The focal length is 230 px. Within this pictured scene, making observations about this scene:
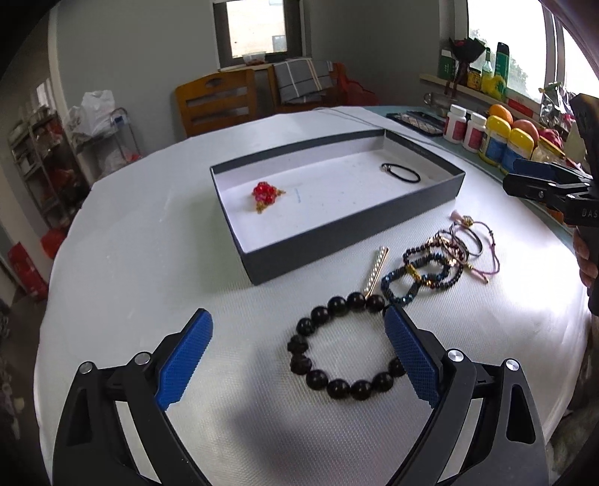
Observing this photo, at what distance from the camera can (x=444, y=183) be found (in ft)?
0.734

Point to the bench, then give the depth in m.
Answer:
(150, 261), 0.215 m

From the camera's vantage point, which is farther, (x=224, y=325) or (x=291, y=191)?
(x=291, y=191)

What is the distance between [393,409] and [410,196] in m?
0.187

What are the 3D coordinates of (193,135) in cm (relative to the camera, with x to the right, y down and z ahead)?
(-55.6, -58.9, 101.7)

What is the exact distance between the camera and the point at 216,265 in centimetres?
20.8

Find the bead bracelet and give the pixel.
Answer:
[344, 348]

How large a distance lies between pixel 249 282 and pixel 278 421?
0.381 feet

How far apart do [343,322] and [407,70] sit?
4.069ft

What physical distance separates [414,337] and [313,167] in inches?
11.18

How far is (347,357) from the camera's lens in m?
0.144

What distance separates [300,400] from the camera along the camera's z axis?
0.125 meters

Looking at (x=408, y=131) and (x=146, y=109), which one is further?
(x=146, y=109)

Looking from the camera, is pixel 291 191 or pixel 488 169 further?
pixel 488 169

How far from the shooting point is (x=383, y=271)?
192 mm

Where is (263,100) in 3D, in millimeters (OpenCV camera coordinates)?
(-191, -775, 1029)

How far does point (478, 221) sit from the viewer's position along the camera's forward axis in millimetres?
230

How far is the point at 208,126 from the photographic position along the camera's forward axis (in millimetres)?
1015

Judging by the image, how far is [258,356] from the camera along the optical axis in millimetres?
148
